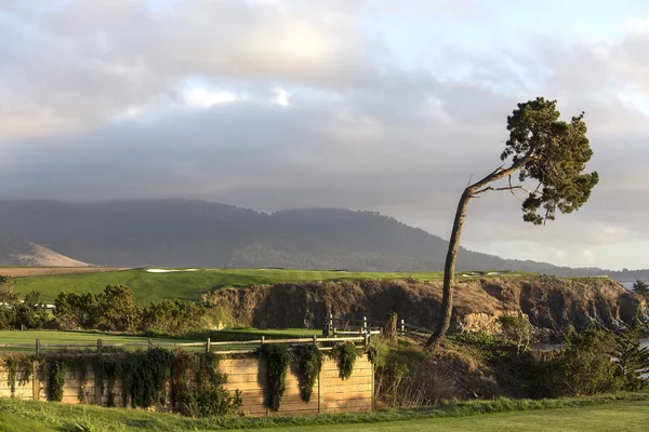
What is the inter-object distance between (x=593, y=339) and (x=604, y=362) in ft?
4.44

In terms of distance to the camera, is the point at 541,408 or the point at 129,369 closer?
the point at 541,408

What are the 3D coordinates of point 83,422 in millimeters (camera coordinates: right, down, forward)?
(-4527, 3896, 15195)

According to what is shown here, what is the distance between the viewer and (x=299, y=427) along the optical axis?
2027 centimetres

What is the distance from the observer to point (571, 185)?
3906 cm

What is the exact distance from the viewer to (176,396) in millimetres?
28625

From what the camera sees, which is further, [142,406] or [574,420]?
[142,406]

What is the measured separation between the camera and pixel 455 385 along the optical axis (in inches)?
1446

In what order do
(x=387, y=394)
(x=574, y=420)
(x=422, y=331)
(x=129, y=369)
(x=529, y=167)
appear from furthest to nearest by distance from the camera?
1. (x=422, y=331)
2. (x=529, y=167)
3. (x=387, y=394)
4. (x=129, y=369)
5. (x=574, y=420)

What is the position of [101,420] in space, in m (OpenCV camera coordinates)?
(-5.03, 4.61, 18.19)

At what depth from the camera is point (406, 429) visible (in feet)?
62.7

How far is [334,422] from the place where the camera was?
21.8 meters

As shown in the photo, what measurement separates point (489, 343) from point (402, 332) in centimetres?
508

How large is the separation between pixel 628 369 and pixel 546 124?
39.2 ft

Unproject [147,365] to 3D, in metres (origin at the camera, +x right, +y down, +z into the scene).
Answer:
(-6.14, 5.20, 28.03)

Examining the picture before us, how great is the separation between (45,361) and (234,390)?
6.73 m

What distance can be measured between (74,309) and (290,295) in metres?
27.2

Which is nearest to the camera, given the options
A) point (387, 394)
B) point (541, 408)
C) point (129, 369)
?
point (541, 408)

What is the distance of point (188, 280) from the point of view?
7975 centimetres

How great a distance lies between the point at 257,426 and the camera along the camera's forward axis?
67.3 feet

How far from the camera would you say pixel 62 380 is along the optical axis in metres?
26.8

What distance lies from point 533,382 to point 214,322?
26.8 meters

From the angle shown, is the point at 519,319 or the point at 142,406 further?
the point at 519,319
